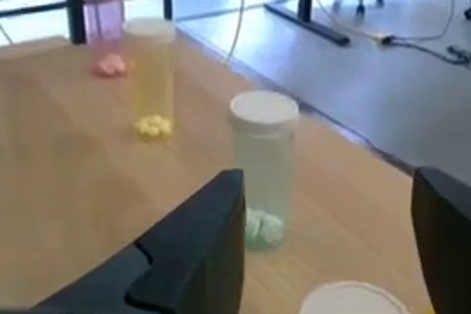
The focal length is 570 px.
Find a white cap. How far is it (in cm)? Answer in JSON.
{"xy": [263, 109], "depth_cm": 21.2}
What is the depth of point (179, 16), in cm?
339.9
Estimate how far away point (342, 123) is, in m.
2.356
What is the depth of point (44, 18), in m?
3.185
